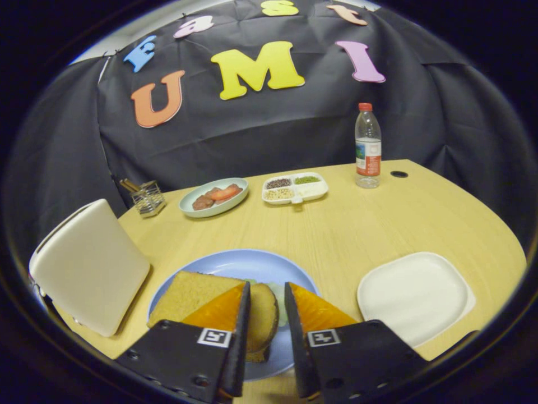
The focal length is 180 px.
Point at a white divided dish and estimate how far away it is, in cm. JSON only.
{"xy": [295, 188], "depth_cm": 44.5}
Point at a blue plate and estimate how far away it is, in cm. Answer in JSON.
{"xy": [248, 265], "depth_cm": 22.7}
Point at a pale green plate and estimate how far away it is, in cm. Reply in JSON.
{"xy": [214, 197], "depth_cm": 47.4}
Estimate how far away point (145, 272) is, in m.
0.22
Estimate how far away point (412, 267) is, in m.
0.17
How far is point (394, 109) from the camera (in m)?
0.57
